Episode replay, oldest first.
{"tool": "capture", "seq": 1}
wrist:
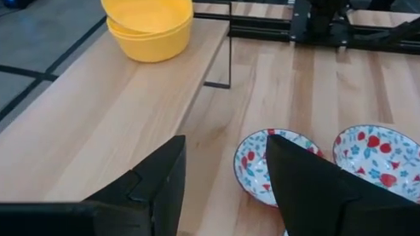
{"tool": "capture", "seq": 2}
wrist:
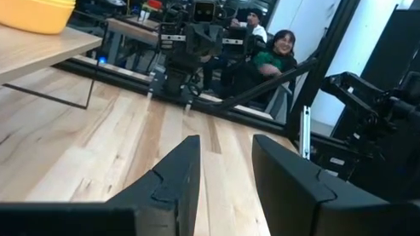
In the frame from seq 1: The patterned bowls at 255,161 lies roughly 31cm from the fingertips.
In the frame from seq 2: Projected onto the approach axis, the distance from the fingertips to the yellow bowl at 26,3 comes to 28cm.
